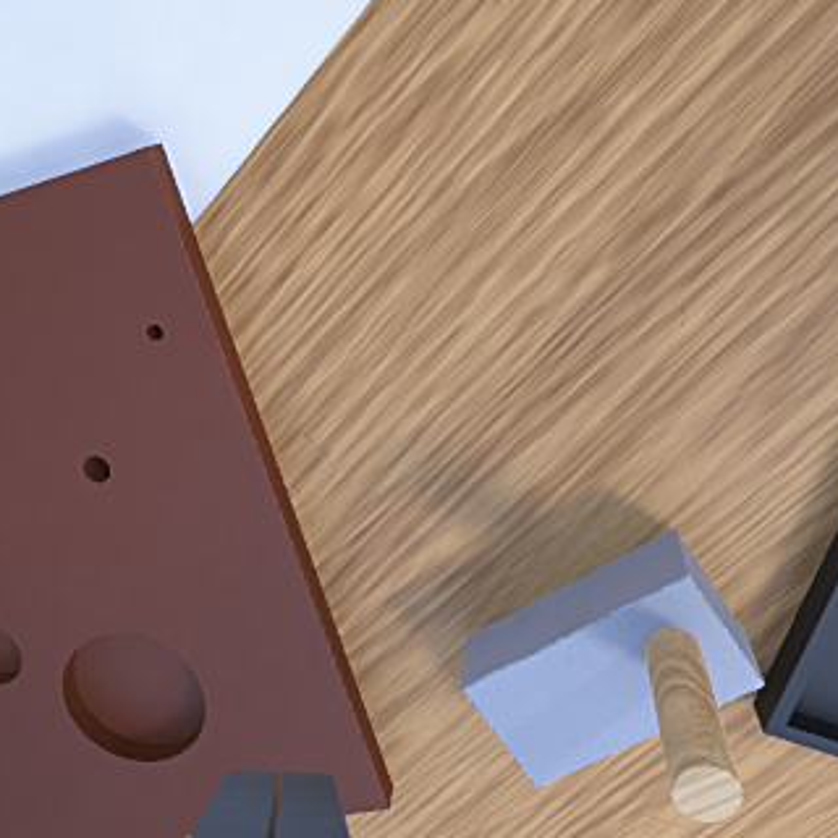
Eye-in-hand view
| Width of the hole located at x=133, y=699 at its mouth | 4.5 centimeters |
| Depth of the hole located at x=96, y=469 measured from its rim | 0.8 centimeters |
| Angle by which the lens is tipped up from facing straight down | 22 degrees |
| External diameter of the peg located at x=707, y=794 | 1.3 centimeters |
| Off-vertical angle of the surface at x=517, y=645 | 1 degree |
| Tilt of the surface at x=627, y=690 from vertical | 90 degrees |
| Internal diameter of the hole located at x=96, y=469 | 0.8 centimeters |
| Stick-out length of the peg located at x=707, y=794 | 4.8 centimeters |
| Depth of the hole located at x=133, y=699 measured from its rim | 0.8 centimeters |
